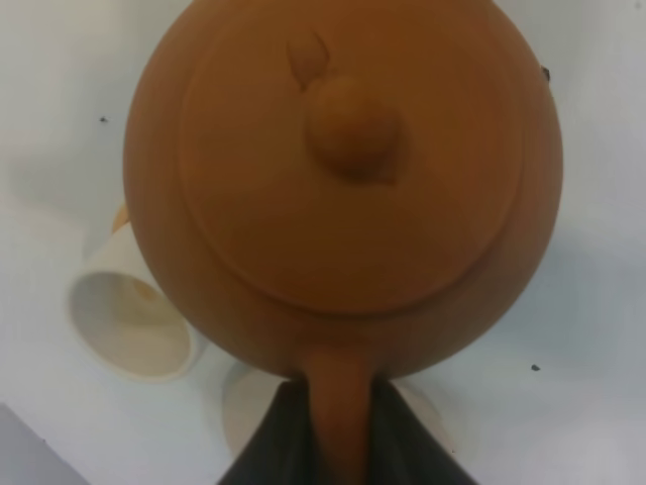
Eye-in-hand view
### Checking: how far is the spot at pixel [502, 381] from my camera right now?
263 mm

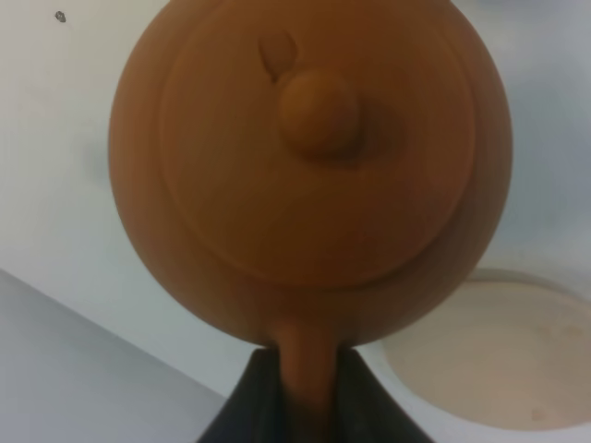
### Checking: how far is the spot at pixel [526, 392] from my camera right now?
271 mm

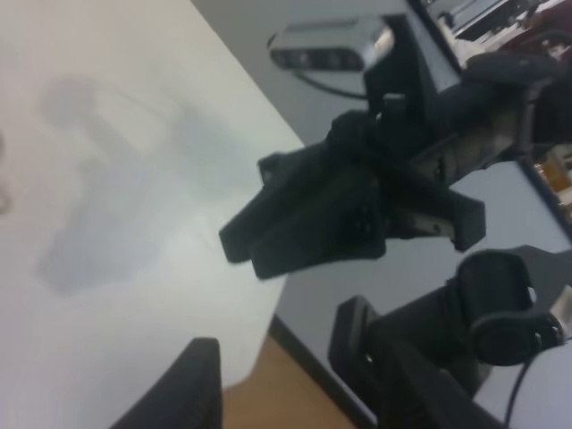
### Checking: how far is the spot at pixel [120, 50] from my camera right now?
479 mm

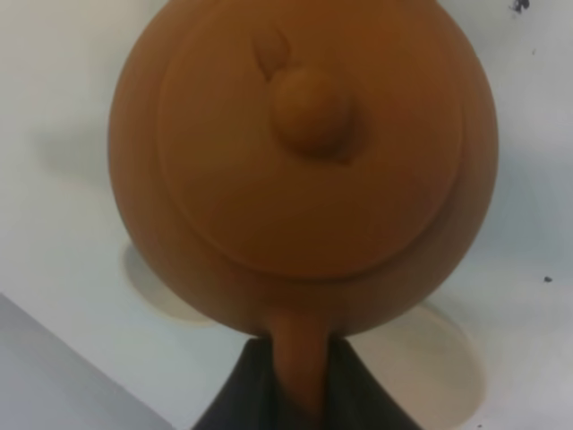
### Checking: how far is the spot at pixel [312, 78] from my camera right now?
95 mm

